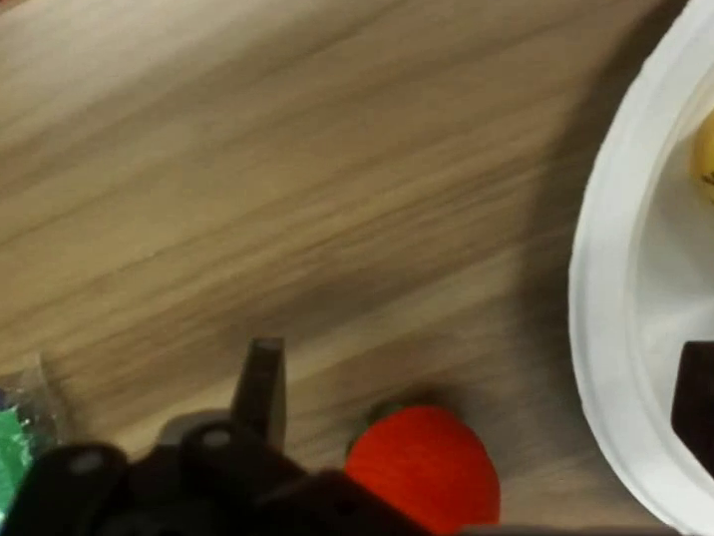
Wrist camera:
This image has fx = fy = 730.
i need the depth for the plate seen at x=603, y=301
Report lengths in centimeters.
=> I'd say 20.2 cm.
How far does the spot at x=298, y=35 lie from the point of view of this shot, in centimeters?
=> Maybe 18.8 cm.
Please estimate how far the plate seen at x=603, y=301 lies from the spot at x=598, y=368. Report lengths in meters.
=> They're about 0.021 m apart.
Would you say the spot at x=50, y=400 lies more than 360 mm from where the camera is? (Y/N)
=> N
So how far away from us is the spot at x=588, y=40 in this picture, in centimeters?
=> 19.5 cm.
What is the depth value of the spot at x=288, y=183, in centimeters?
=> Depth: 20.3 cm.
